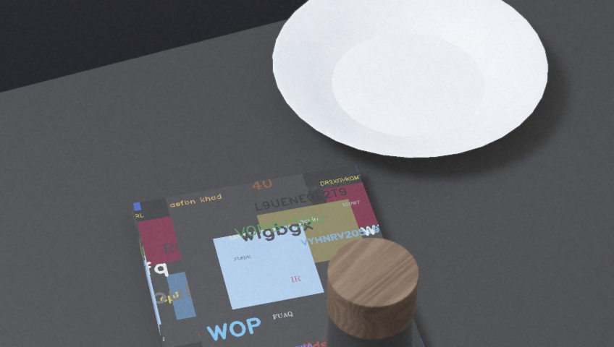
distance camera to the plate at pixel column 410, row 72: 103.2 centimeters
distance camera to pixel column 285, row 12: 129.8 centimeters
farther from lens, pixel column 426, row 1 or pixel column 154, row 323: Pixel column 426, row 1
